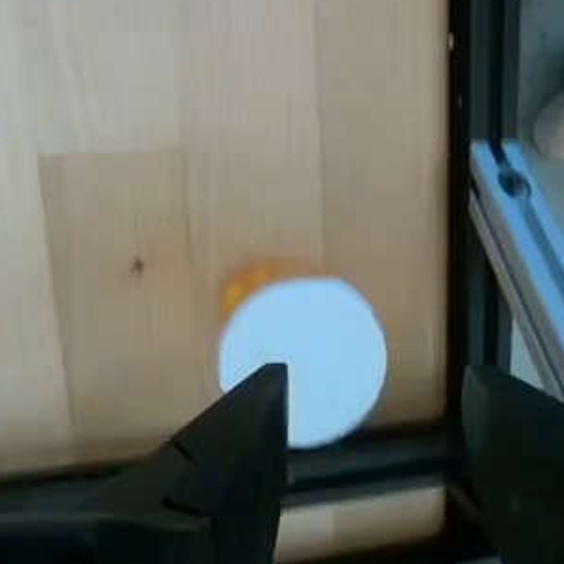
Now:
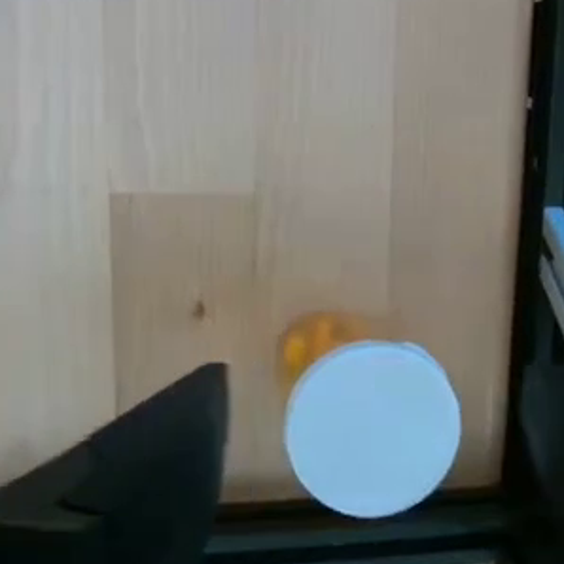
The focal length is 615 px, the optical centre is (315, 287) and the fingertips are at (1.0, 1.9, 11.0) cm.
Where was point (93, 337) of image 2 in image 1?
[34, 301]
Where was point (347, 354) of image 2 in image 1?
[273, 292]
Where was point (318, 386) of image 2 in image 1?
[248, 323]
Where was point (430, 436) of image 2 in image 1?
[355, 362]
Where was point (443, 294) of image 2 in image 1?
[376, 233]
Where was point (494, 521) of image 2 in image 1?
[440, 450]
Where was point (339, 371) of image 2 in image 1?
[268, 308]
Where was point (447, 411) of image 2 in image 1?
[369, 340]
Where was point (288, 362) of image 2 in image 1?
[226, 306]
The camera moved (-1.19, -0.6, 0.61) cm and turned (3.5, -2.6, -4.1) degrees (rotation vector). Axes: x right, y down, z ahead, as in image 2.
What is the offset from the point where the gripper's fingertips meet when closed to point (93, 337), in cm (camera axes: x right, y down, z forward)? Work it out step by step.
Match in image 1: (34, 301)
Lens distortion: small
Without the rotation = (34, 301) rotated by (-3.5, 2.6, 4.1) degrees = (65, 319)
Shift in x = 65 - 93 = -28 px
Pixels from centre = 65 - 315 = -250 px
Depth = (focal length * move right - pixels from centre * move ahead) / shift = (615 * (-1.19) - (-250) * 0.61) / (-28) = (-731.85 - (-152.5)) / (-28) = -579.35 / (-28) = 20.7 cm
Right of the camera = (x - centre x) * depth / focal length = (93 - 315) * 20.7 / 615 = -7.5 cm
Down from the camera = (y - centre y) * depth / focal length = (337 - 287) * 20.7 / 615 = 1.7 cm
Offset = (right, down, depth) - fingertips = (-7.5, 1.7, 20.7) - (1.0, 1.9, 11.0) = (-8.5, -0.2, 9.7) cm
Would closing now pinch that exact spot? no
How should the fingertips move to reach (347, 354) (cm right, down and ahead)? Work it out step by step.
Match in image 1: (273, 292)
Lens distortion: small
Without the rotation = (273, 292) rotated by (-3.5, 2.6, 4.1) degrees = (299, 328)
Shift in x = 299 - 347 = -48 px
Pixels from centre = 299 - 315 = -16 px
Depth = (focal length * move right - pixels from centre * move ahead) / shift = (615 * (-1.19) - (-16) * 0.61) / (-48) = (-731.85 - (-9.76)) / (-48) = -722.09 / (-48) = 15.0 cm
Right of the camera = (x - centre x) * depth / focal length = (347 - 315) * 15.0 / 615 = 0.8 cm
Down from the camera = (y - centre y) * depth / focal length = (354 - 287) * 15.0 / 615 = 1.6 cm
Offset = (right, down, depth) - fingertips = (0.8, 1.6, 15.0) - (1.0, 1.9, 11.0) = (-0.2, -0.3, 4.0) cm
Would closing now pinch that exact spot? no
